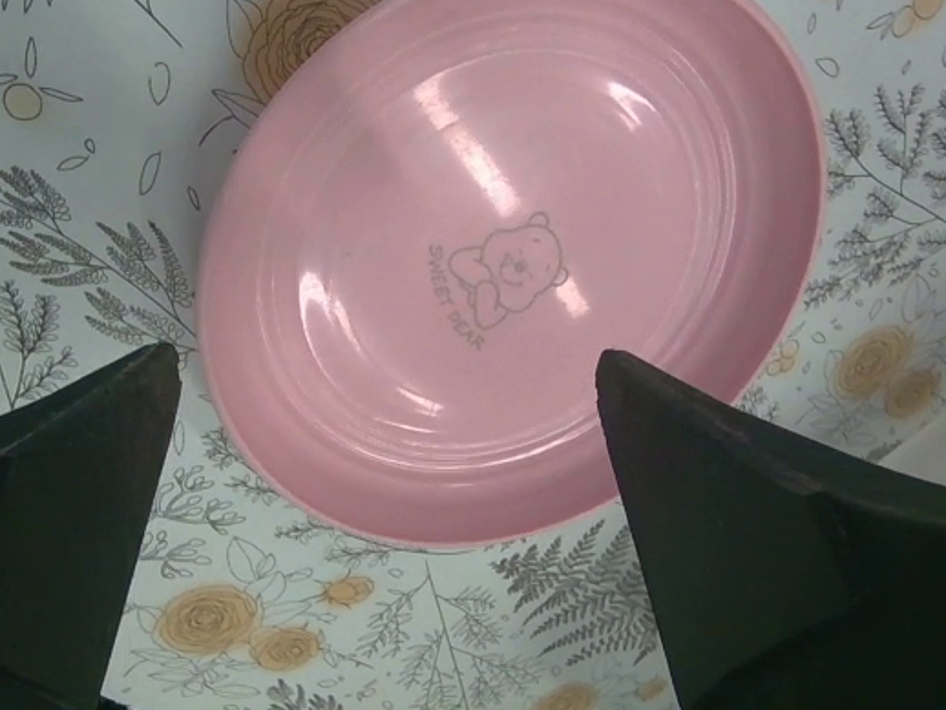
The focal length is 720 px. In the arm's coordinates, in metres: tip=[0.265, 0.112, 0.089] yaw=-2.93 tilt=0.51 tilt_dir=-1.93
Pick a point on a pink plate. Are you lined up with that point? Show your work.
Pink plate: pixel (550, 161)
Spot straight below the gripper: (317, 232)
Gap right in the picture ~ 0.072 m
Gap up in the picture ~ 0.017 m
Picture right, in the arm's axes = (cos(yaw), sin(yaw)) = (cos(-2.93), sin(-2.93)) = (-0.978, -0.210)
Picture up, in the arm's axes = (-sin(yaw), cos(yaw)) = (0.210, -0.978)
Move = gap right * picture right + gap up * picture up = 0.072 * (-0.978, -0.210) + 0.017 * (0.210, -0.978) = (-0.067, -0.032) m
New position = tip + move = (0.265, 0.112) + (-0.067, -0.032) = (0.198, 0.080) m
Length of the move = sqrt((-0.067)**2 + (-0.032)**2) = 0.074 m
Lined up (within 0.02 m)? 0.074 >= 0.02, so no
